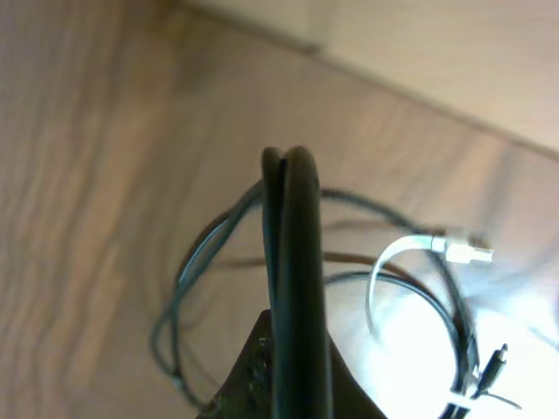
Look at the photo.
Depth estimate for point (2,253), please. Report lengths in cm. Just the number.
Answer: 26
how far is it point (87,128) to point (134,343)
Report lengths in cm. Just the number.
Answer: 15
At what distance from the camera does point (87,128) appear? Report lengths in cm. Just the number.
Answer: 24
Give me the range from the camera to point (134,343). Report lengths in cm. Just the number.
Answer: 26
